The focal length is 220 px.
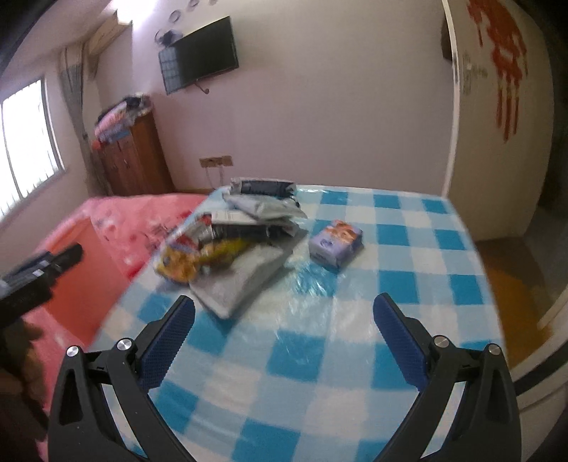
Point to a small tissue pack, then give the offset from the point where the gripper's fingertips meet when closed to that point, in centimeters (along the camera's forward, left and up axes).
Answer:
(336, 247), offset (17.3, -6.9, 1.9)

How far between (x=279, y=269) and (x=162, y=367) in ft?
0.84

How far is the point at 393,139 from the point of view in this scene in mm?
1153

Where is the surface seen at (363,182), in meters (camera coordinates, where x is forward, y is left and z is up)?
(1.413, -0.530, 0.364)

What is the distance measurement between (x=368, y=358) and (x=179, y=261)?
0.29 meters

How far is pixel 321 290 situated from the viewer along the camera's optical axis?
28.1 centimetres

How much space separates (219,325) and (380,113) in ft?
4.44

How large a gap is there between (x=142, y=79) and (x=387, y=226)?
2.32 m

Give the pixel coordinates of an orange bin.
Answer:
(76, 270)

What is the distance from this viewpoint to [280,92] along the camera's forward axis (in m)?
1.19

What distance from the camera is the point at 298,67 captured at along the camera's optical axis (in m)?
1.05

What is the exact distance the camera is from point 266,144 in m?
1.48

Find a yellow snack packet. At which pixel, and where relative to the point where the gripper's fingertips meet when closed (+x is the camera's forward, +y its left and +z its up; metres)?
(185,263), offset (0.177, 0.155, -0.006)

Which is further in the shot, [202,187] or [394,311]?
[202,187]

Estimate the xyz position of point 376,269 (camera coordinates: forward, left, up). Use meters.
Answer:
(0.295, -0.130, -0.049)

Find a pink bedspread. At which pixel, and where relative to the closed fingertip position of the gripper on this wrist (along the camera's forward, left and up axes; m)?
[135, 210], offset (0.684, 0.683, 0.150)

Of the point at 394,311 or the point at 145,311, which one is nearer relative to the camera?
the point at 394,311

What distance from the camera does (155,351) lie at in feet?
0.21

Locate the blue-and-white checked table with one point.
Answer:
[320, 355]

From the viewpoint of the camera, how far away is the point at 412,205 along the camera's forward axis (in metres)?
0.41

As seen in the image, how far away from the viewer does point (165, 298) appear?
0.976ft

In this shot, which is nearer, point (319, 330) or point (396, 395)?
point (396, 395)
